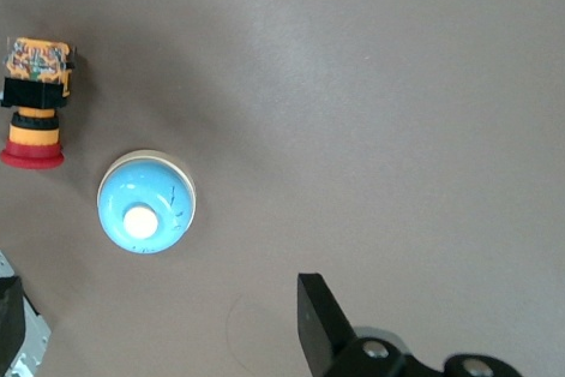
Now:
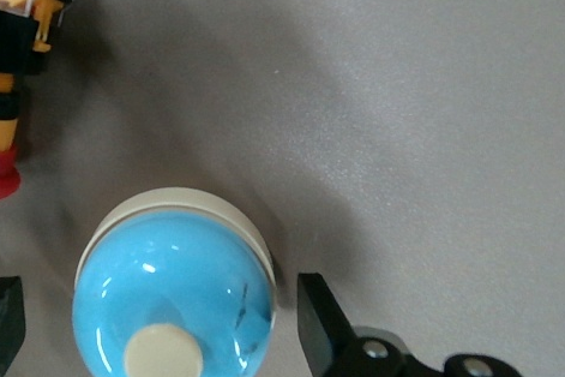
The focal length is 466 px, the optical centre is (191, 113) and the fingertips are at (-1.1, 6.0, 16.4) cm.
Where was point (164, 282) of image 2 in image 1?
[137, 191]
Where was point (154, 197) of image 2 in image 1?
[129, 156]
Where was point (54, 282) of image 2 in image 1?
[86, 207]
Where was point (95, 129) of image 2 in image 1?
[95, 127]
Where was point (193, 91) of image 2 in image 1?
[141, 103]
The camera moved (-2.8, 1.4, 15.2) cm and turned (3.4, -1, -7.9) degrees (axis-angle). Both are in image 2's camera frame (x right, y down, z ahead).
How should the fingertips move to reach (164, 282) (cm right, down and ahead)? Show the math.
Same point in image 1: (137, 191)
Lens distortion: small
With the camera's turn undone = (137, 191) rotated by (-3.4, 1, 7.9) degrees = (132, 212)
Parallax in y = 212 - 282 = -70 px
Pixels from centre = 212 - 113 = 99 px
Depth = (focal length · move down - pixels from centre · move ahead) / parallax = (466 · 1.4 - 99 · 15.2) / (-70) = (652.4 - 1504.8) / (-70) = -852.4 / (-70) = 12.2 cm
Right of the camera = (x - centre x) · depth / focal length = (164 - 191) · 12.2 / 466 = -0.7 cm
Down from the camera = (y - centre y) · depth / focal length = (282 - 113) · 12.2 / 466 = 4.4 cm
From the fingertips = (right, down, depth) - fingertips = (-0.7, 4.4, 12.2) - (-1.1, 6.0, 16.4) = (0.4, -1.6, -4.2) cm
Between the fingers? no
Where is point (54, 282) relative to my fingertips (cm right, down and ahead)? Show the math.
Same point in image 1: (86, 207)
Lens distortion: small
With the camera's turn undone = (86, 207) rotated by (-3.4, 1, 7.9) degrees = (79, 221)
Parallax in y = 221 - 282 = -61 px
Pixels from centre = 221 - 113 = 108 px
Depth = (focal length · move down - pixels from centre · move ahead) / parallax = (466 · 1.4 - 108 · 15.2) / (-61) = (652.4 - 1641.6) / (-61) = -989.2 / (-61) = 16.2 cm
Right of the camera = (x - centre x) · depth / focal length = (54 - 191) · 16.2 / 466 = -4.8 cm
Down from the camera = (y - centre y) · depth / focal length = (282 - 113) · 16.2 / 466 = 5.9 cm
From the fingertips = (right, down, depth) - fingertips = (-4.8, 5.9, 16.2) - (-1.1, 6.0, 16.4) = (-3.7, -0.1, -0.2) cm
Between the fingers? maybe
